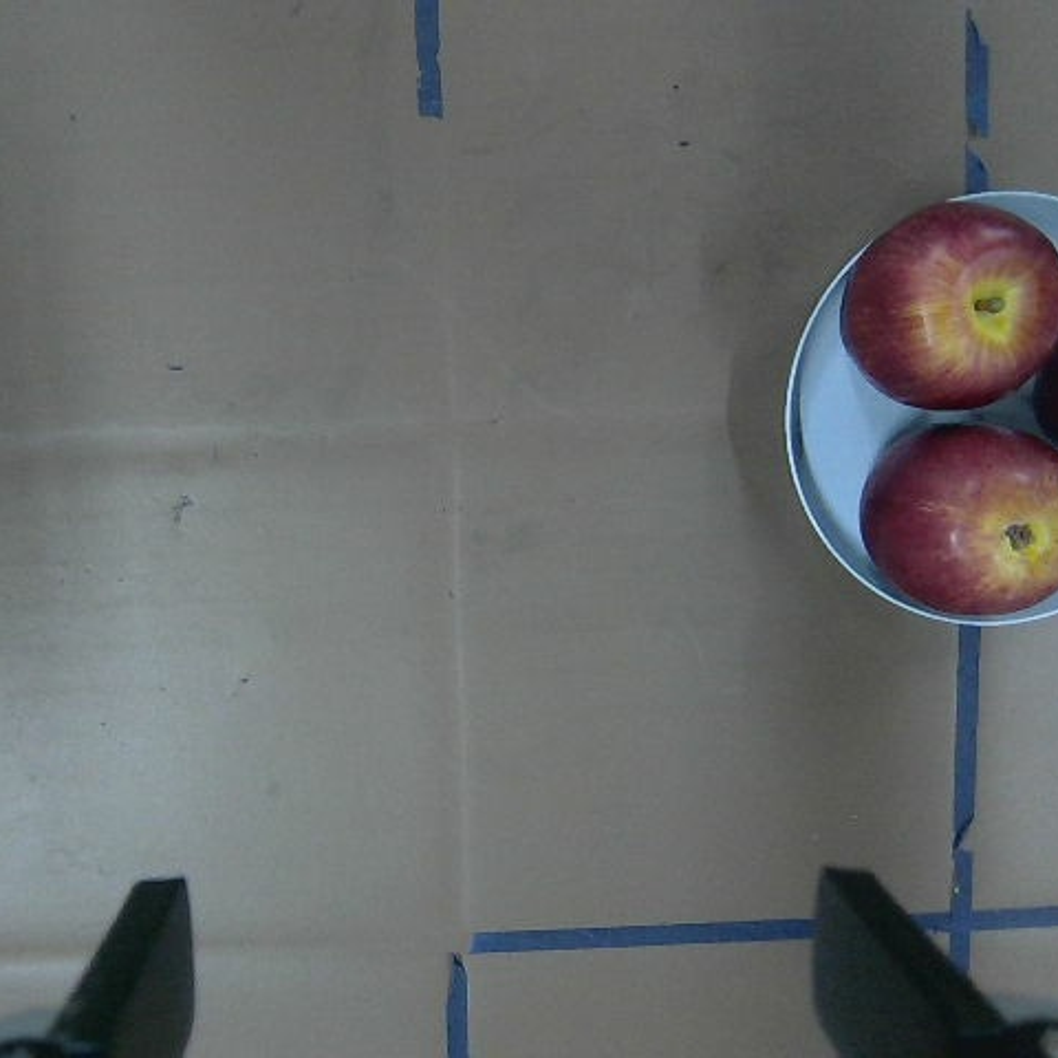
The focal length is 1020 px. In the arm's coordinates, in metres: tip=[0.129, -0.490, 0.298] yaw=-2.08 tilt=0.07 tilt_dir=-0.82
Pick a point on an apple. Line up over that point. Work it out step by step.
Apple: pixel (957, 296)
Going straight down, the gripper lands at: (441, 638)
Gap right in the picture ≈ 0.185 m
Gap up in the picture ≈ 0.131 m
Picture right, in the arm's axes = (cos(yaw), sin(yaw)) = (cos(-2.08), sin(-2.08)) = (-0.487, -0.873)
Picture up, in the arm's axes = (-sin(yaw), cos(yaw)) = (0.873, -0.487)
Move = gap right × picture right + gap up × picture up = 0.185 × (-0.487, -0.873) + 0.131 × (0.873, -0.487) = (0.024, -0.225) m
Target = tip + move = (0.129, -0.490) + (0.024, -0.225) = (0.153, -0.715) m
Distance to move = √(0.024² + (-0.225)²) = 0.226 m
Lined up already (within 0.02 m)? 0.226 ≥ 0.02, so no
